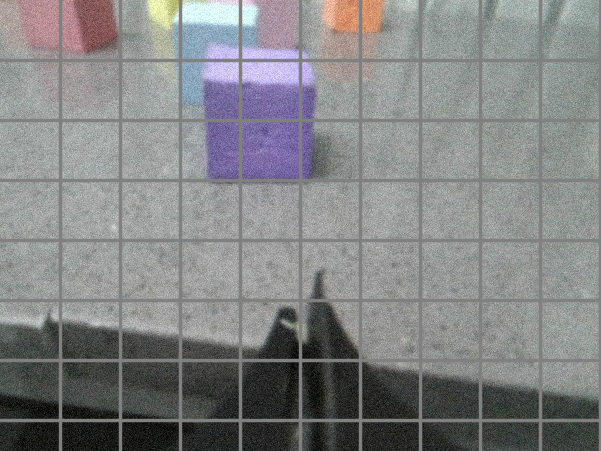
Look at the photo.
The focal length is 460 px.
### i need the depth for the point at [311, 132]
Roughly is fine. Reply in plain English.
It's 0.25 m away.

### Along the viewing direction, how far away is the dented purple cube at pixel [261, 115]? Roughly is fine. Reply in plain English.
Around 0.24 m.

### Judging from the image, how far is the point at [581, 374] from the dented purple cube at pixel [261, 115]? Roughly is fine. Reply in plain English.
Roughly 0.18 m.

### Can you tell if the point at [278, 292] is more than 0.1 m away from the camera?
yes

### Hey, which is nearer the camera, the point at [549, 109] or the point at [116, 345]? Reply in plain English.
The point at [116, 345] is the nearer one.

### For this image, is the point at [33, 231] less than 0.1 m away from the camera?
no

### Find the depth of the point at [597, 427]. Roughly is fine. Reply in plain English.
I'd say 0.17 m.

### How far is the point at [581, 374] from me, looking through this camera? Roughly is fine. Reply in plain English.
0.17 m, roughly.

